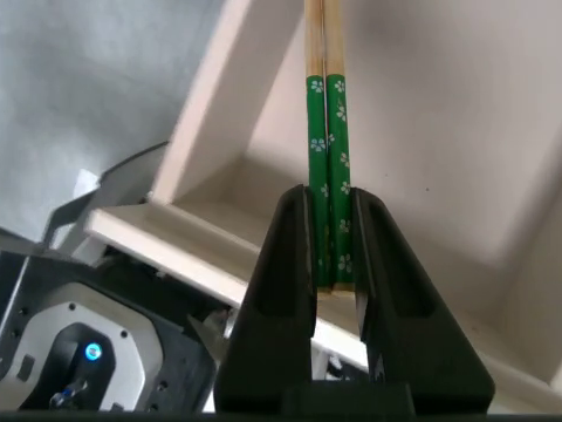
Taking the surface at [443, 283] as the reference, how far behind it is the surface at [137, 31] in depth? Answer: 43.5cm
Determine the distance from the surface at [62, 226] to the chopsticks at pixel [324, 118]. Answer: 72.4cm
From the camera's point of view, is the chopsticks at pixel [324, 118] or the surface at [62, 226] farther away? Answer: the surface at [62, 226]
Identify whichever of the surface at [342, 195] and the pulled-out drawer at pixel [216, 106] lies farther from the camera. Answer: the pulled-out drawer at pixel [216, 106]
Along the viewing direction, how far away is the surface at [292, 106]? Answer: 42.3cm
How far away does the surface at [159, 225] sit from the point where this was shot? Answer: 30.0cm
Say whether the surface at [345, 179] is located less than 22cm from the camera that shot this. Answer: yes
